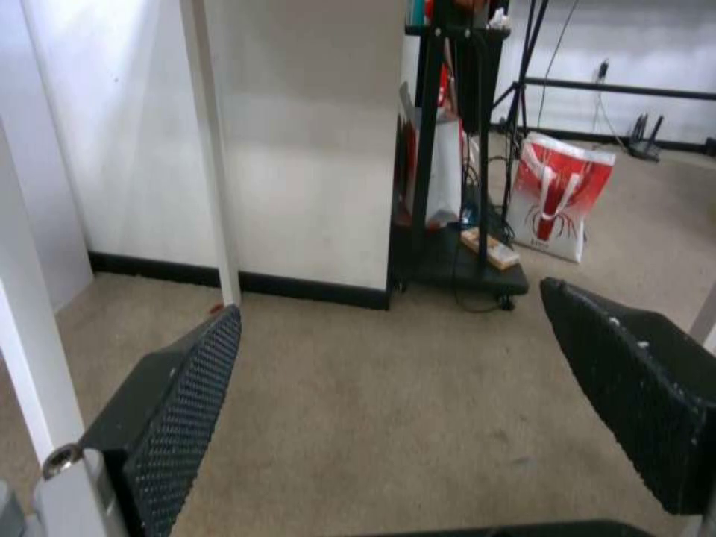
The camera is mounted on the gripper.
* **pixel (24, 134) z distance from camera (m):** 0.846
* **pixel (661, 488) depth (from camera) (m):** 0.072
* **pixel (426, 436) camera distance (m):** 0.752
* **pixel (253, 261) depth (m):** 1.041
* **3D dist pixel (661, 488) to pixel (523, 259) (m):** 1.372
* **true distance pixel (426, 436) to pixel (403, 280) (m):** 0.413
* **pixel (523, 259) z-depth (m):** 1.327
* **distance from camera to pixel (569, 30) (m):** 2.500
